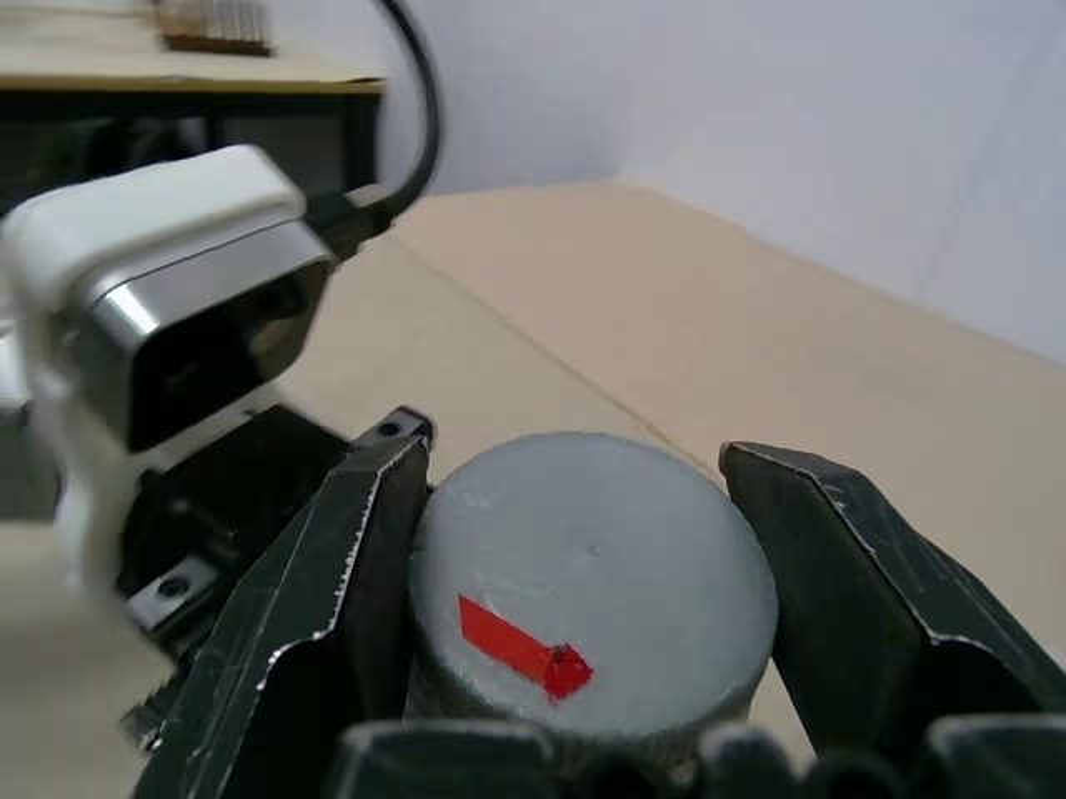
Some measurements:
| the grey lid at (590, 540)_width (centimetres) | 4.5 |
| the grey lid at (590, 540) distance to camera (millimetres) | 84 |
